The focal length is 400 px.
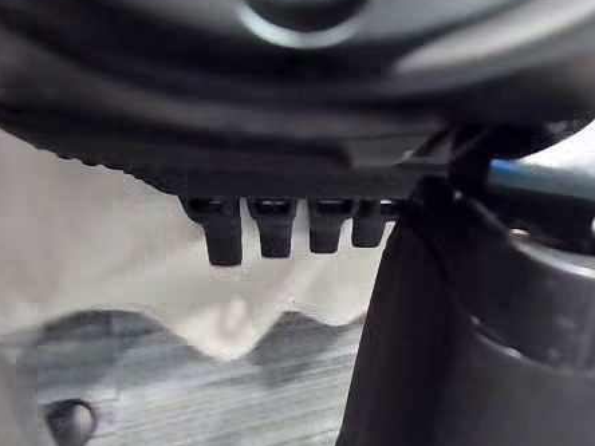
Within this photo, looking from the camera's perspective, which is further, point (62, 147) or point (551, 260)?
point (62, 147)

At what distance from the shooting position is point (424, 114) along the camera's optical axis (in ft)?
0.182

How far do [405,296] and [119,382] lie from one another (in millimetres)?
605

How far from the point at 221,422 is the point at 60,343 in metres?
0.254

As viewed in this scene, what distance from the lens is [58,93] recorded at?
0.056m

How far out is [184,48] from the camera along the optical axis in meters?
0.051

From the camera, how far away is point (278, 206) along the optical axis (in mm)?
108

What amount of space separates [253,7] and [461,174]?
0.115 ft

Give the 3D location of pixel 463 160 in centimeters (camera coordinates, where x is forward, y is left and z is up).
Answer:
(5.8, -2.4, 0.9)

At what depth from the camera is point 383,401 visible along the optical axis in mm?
61

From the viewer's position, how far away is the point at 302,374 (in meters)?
0.653

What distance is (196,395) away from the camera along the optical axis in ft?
1.933

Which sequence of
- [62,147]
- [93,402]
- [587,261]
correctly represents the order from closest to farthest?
[587,261] → [62,147] → [93,402]

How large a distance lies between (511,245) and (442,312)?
1.2 cm

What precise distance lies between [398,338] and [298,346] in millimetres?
635

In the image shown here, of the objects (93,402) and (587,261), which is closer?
(587,261)

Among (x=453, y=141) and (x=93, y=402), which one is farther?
(x=93, y=402)

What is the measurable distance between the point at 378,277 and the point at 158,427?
60.5 cm

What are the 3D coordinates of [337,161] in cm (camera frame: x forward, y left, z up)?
(6.7, -0.7, 1.0)

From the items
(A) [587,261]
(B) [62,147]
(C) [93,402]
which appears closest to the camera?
(A) [587,261]

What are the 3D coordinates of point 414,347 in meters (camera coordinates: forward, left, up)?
(0.056, -0.017, -0.018)

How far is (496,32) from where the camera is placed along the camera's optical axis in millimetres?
48

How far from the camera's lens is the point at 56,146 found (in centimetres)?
6.6
